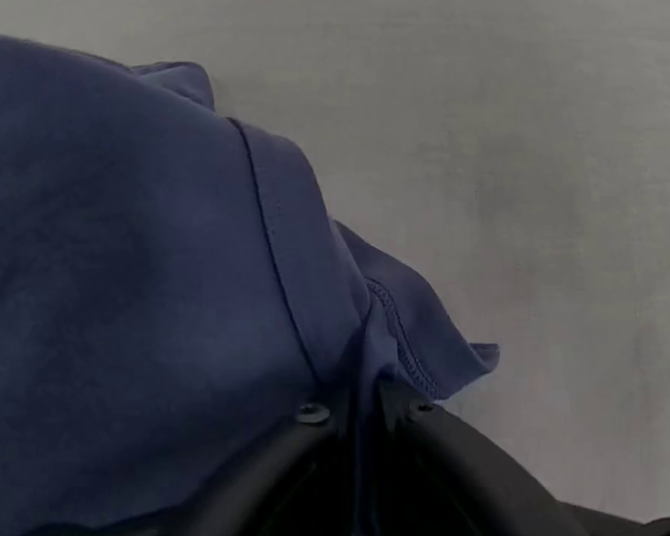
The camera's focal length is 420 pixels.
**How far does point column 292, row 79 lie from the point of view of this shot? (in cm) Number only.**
19.0

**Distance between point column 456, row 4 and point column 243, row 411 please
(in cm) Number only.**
23.7

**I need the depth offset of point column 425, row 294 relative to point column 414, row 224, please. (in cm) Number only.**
-2.3

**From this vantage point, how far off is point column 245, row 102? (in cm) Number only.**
18.6

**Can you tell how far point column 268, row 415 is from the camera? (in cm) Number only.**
11.5

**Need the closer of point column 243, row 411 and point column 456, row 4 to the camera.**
point column 243, row 411

